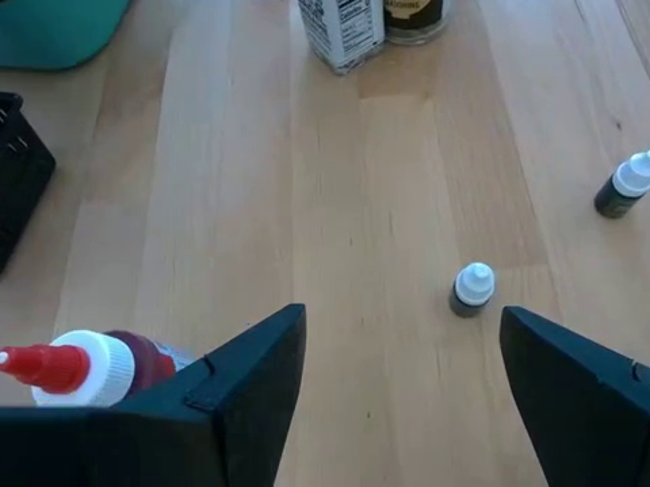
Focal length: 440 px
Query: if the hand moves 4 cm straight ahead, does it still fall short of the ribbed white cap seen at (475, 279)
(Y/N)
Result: Y
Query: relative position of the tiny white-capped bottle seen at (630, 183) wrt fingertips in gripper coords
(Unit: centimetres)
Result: Right 12.5 cm / up 1.1 cm / forward 12.1 cm
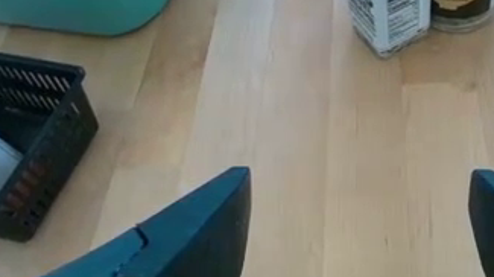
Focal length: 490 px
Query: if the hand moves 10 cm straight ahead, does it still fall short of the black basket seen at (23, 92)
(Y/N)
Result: Y
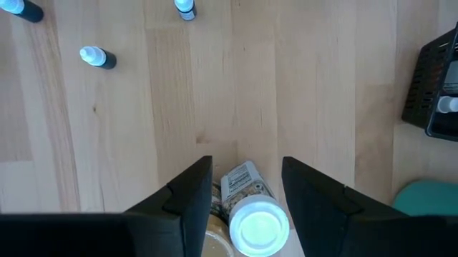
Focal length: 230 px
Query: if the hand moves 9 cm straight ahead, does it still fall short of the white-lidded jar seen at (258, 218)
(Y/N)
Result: N
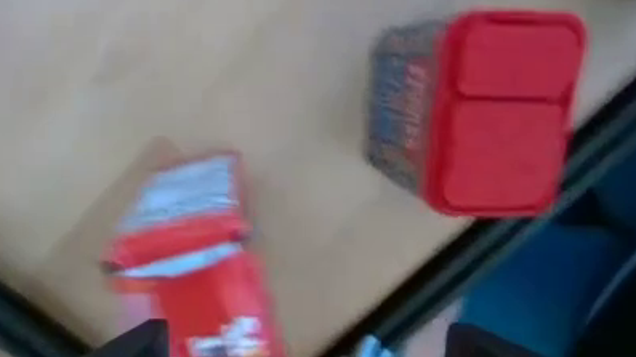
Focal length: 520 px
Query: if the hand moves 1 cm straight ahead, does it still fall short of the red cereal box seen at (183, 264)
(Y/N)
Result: Y
